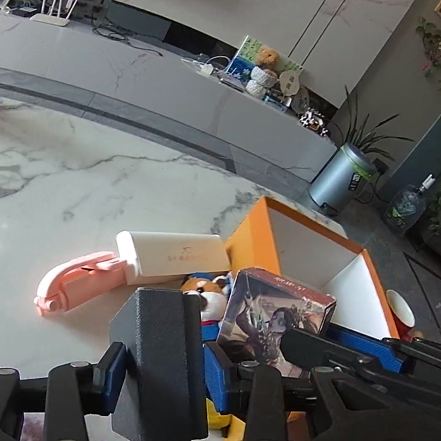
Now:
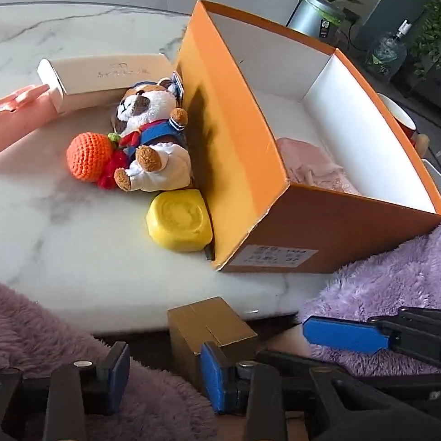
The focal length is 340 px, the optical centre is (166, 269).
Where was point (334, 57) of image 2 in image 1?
[360, 256]
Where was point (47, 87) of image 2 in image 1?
[125, 262]
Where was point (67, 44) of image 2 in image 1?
[137, 194]
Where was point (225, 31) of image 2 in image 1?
[276, 226]
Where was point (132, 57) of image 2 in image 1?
[196, 240]
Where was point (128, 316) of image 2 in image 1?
out of view
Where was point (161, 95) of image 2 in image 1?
[217, 298]
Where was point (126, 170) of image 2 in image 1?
hidden
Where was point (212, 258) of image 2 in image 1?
[225, 436]
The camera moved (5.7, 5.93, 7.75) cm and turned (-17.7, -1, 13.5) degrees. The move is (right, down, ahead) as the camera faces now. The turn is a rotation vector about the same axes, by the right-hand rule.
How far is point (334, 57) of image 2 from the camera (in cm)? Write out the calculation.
Same point in image 1: (360, 256)
Lens distortion: too large to triangulate
Estimated depth ≈ 36.2 cm
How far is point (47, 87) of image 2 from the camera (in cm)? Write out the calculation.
Same point in image 1: (125, 262)
Lens distortion: too large to triangulate
Estimated depth ≈ 25.5 cm
